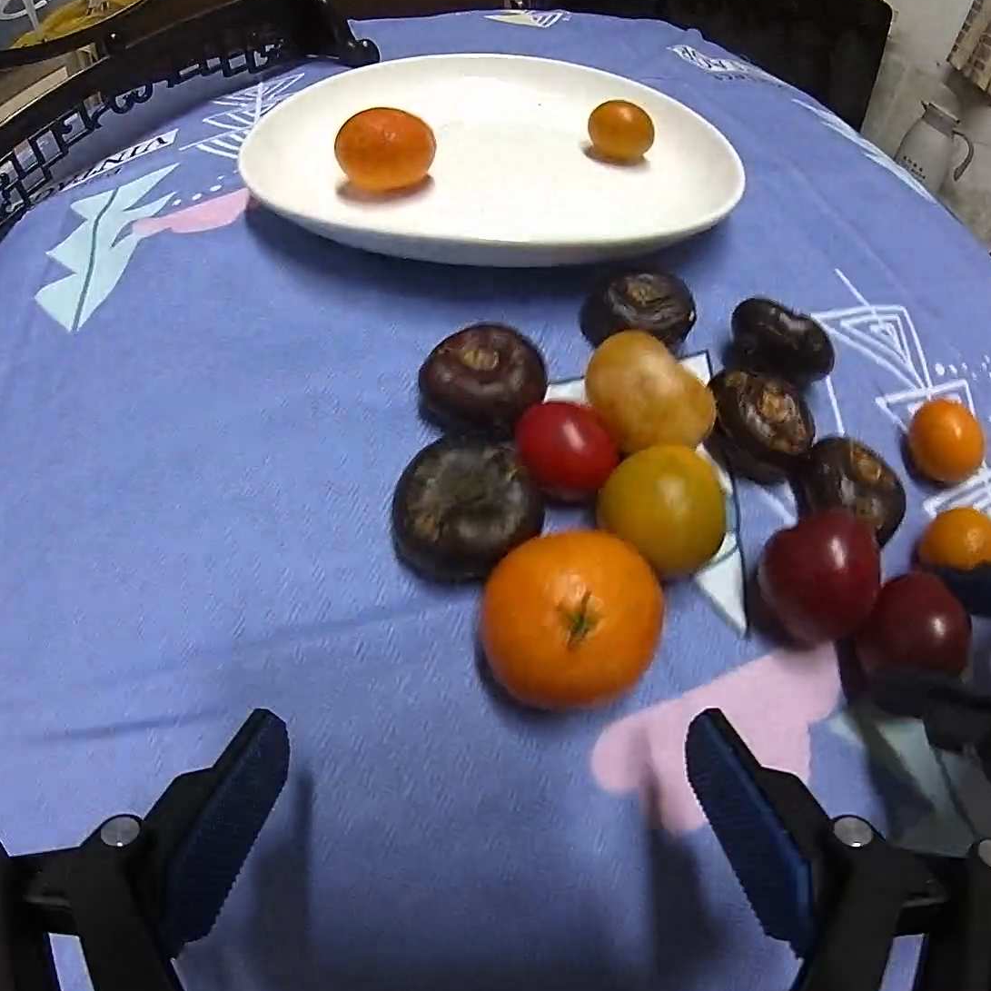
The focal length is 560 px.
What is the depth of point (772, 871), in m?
0.069
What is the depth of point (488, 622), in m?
0.127
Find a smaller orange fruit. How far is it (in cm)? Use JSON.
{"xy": [621, 132], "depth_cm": 21.9}
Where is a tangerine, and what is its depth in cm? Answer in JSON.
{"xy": [385, 147], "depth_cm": 18.5}
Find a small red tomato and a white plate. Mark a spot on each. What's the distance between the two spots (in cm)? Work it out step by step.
Small red tomato: pixel (567, 450), depth ≈ 15.1 cm
White plate: pixel (540, 218), depth ≈ 21.4 cm
Gap in the image plane ≈ 12.4 cm
Depth gap = 21.4 - 15.1 = 6.3 cm
Total distance = sqrt(gap in the image plane^2 + depth gap^2) = sqrt(12.4^2 + 6.3^2) = 13.9 cm
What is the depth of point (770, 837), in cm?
7.1
